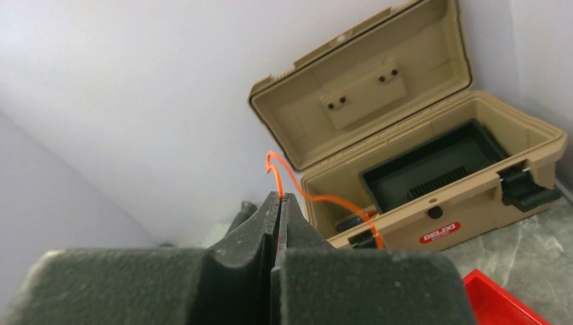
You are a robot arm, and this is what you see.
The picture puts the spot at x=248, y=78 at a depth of 70.9 cm.
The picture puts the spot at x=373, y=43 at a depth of 58.6 cm.
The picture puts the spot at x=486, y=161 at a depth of 61.2 cm.
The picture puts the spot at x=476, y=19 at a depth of 56.8 cm.
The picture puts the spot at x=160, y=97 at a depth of 75.9 cm.
